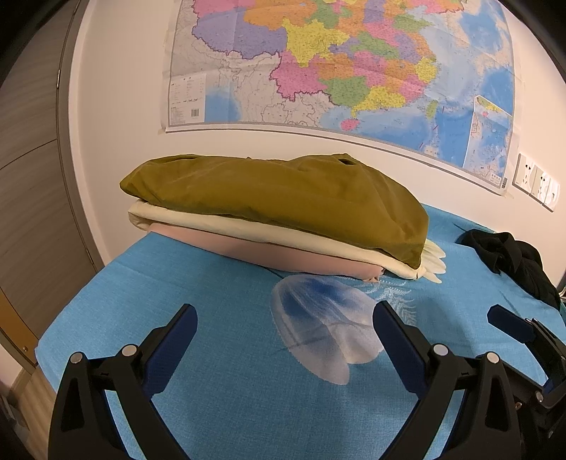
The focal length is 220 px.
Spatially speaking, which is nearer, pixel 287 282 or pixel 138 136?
pixel 287 282

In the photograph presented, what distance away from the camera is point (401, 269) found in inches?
9.69

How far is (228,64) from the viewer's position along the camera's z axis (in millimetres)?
385

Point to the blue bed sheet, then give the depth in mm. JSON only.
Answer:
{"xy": [219, 354], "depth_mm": 176}

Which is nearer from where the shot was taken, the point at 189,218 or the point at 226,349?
the point at 226,349

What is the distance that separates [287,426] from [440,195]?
0.514 metres

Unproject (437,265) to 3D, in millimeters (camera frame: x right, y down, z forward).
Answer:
(256, 37, 291)

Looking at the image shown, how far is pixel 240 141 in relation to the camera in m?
0.492

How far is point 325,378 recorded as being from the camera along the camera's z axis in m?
0.164

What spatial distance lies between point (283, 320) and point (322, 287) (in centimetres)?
6.9

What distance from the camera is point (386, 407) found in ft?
0.448

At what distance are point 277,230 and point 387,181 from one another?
0.217 m

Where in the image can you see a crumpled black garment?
[513, 258]

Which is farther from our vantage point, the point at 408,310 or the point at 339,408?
the point at 408,310

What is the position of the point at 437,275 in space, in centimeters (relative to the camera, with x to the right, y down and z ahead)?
(23.9, 4.9, 27.1)

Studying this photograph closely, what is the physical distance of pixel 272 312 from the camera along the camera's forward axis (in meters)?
0.224

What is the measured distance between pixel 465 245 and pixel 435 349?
0.470 metres

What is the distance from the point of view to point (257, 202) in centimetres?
25.4

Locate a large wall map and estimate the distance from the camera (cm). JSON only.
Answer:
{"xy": [336, 67], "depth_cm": 33.0}

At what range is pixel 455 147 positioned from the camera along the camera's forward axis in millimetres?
326
